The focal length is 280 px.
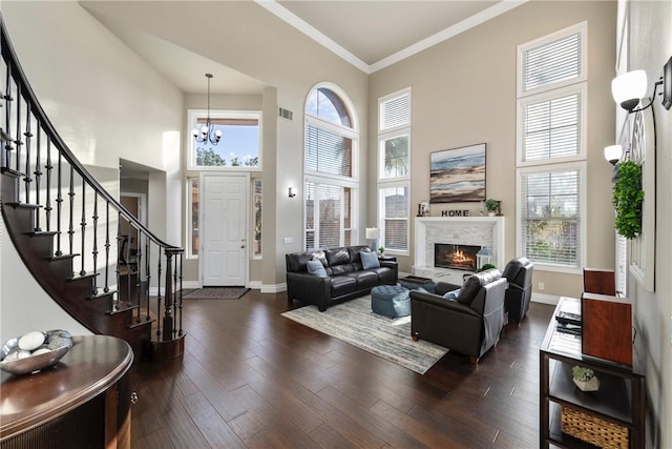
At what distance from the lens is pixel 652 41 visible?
1803 millimetres

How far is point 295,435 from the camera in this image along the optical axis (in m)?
1.96

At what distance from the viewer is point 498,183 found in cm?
565

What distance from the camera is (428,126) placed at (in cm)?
667

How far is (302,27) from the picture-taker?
6191 millimetres

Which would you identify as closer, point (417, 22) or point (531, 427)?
point (531, 427)

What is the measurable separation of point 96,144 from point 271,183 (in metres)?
2.73

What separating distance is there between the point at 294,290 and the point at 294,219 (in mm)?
1676

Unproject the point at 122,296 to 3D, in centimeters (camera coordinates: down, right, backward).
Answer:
(132, -396, -520)

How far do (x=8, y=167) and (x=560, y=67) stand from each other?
753 centimetres

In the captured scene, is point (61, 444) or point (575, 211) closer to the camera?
point (61, 444)

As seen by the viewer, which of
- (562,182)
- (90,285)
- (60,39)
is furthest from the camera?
(562,182)

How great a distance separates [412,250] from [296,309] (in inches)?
139

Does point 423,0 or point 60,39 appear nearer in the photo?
point 60,39

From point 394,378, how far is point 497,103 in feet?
18.5

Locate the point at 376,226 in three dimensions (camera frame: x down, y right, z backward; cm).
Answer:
(6, 110, -765)

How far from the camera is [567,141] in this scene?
195 inches

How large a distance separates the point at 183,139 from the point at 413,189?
17.5 feet

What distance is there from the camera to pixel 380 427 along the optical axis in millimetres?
2037

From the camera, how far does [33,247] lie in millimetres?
2262

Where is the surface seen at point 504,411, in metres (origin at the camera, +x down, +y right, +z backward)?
(1.47, 1.33, -2.21)

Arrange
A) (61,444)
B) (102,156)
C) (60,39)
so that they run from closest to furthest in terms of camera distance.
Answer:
1. (61,444)
2. (60,39)
3. (102,156)

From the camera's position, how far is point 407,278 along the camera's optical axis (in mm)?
5789
